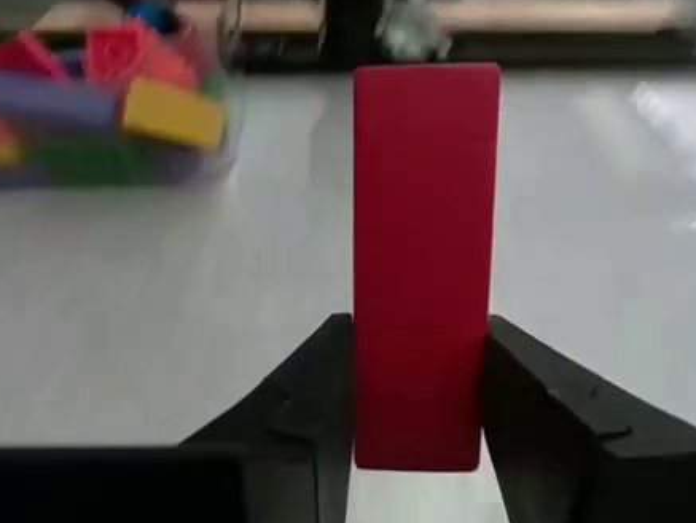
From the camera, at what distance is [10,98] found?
31.1cm

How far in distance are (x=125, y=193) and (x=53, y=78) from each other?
0.270 ft

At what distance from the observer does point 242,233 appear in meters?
0.334

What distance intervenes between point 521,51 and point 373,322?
0.467 metres

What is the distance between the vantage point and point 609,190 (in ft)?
1.198

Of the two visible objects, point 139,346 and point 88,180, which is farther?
point 88,180

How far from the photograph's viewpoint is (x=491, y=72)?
0.086 meters

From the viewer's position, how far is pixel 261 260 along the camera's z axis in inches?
12.47

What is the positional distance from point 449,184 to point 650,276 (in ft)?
0.900

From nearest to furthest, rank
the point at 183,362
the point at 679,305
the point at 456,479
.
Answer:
the point at 456,479
the point at 183,362
the point at 679,305

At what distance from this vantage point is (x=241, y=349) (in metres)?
0.272

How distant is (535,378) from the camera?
0.075 metres

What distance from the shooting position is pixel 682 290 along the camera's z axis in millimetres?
300

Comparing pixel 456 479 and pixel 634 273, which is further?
pixel 634 273

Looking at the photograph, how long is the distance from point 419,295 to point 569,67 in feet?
1.560

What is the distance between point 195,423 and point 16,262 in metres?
0.164

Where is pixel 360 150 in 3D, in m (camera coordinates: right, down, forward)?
(0.002, -0.019, 0.090)

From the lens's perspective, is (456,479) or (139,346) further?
(139,346)

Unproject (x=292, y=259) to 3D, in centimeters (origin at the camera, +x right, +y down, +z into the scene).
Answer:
(-3.4, -0.2, 31.8)

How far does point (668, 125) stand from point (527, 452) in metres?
0.448

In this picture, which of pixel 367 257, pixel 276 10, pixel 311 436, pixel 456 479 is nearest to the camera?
pixel 311 436

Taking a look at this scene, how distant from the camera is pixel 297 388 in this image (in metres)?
0.073

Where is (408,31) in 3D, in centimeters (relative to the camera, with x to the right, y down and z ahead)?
(5.3, -20.2, 45.1)
